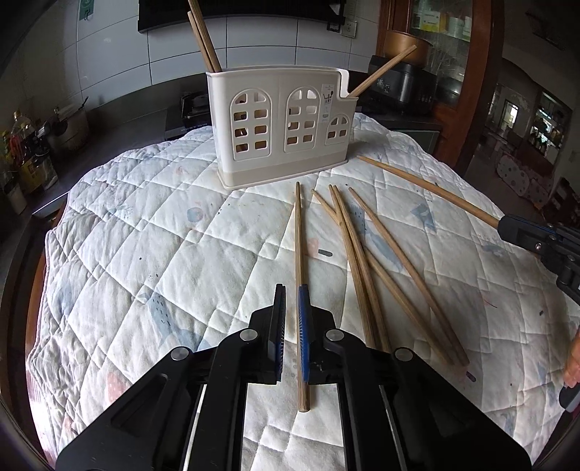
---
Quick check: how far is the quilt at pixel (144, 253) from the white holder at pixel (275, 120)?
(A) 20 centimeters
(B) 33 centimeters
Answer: A
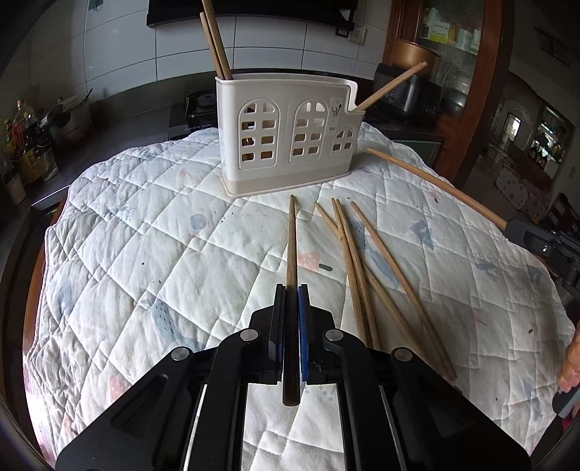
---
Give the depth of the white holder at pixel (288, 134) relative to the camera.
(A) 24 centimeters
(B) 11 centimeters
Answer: A
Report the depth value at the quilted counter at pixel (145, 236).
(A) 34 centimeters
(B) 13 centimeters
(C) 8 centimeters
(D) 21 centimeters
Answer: D
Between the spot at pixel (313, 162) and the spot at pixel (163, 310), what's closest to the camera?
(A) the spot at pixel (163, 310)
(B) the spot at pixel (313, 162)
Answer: A
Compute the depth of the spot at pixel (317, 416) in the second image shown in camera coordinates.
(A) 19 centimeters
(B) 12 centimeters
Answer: B
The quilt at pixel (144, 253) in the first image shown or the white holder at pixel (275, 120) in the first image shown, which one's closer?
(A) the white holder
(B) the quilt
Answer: B
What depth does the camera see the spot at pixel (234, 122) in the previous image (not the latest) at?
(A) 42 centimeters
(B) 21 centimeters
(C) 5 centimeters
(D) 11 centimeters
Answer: B
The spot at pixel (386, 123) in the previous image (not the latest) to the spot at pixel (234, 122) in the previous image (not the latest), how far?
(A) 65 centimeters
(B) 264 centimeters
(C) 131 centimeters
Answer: A
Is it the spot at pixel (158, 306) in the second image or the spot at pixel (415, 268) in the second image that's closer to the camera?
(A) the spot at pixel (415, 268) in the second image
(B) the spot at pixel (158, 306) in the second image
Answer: B
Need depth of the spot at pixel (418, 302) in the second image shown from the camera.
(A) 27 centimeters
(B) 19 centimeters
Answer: B
